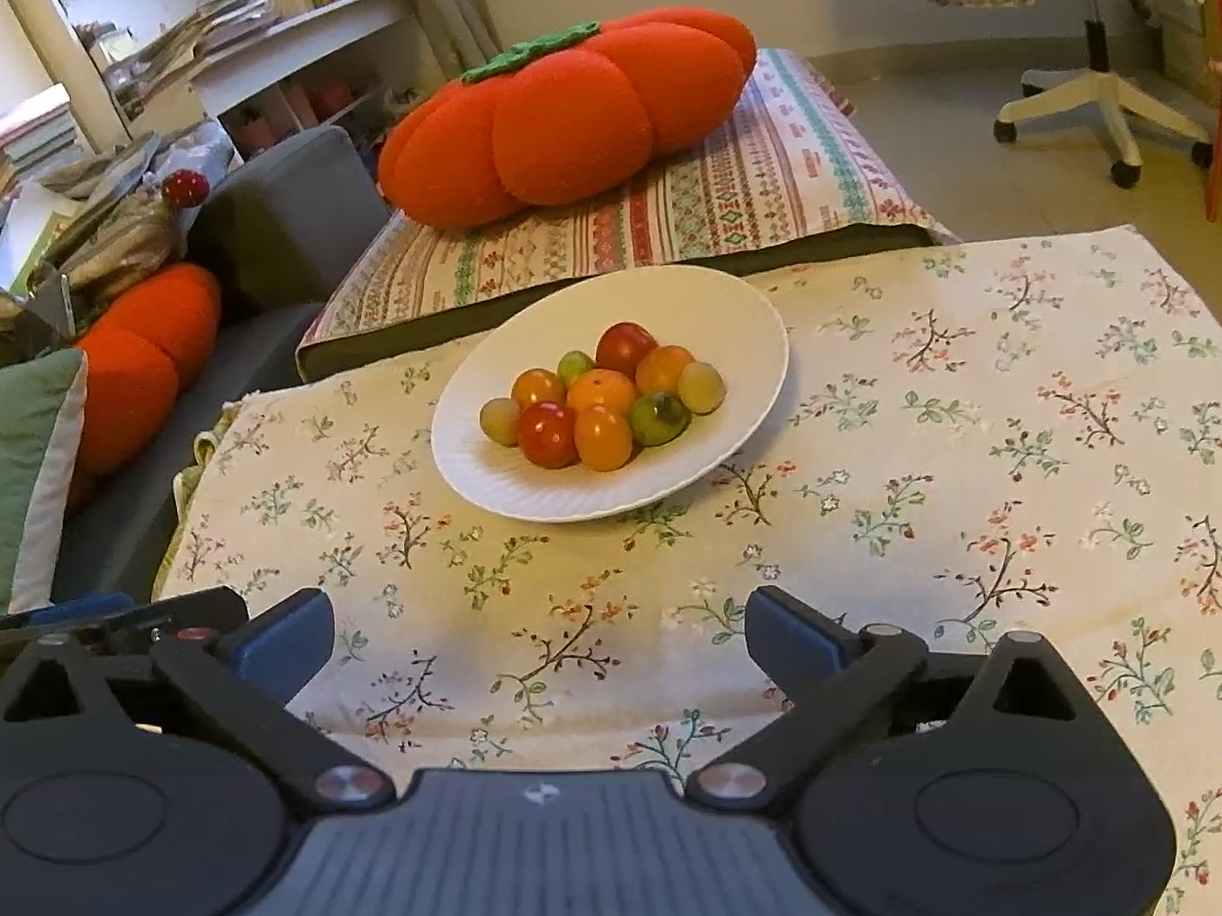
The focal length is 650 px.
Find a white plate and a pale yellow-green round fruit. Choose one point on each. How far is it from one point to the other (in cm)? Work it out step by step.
White plate: at (716, 315), depth: about 37.5 cm
Pale yellow-green round fruit: at (701, 386), depth: about 32.8 cm
Offset across the image: about 5.2 cm
Depth offset = 37.5 - 32.8 = 4.7 cm
Distance = sqrt(offset across the image^2 + depth offset^2) = sqrt(5.2^2 + 4.7^2) = 7.0 cm
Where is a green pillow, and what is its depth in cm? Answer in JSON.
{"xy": [3, 441], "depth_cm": 38.6}
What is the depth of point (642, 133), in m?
0.42
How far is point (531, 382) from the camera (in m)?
0.38
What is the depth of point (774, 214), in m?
0.42
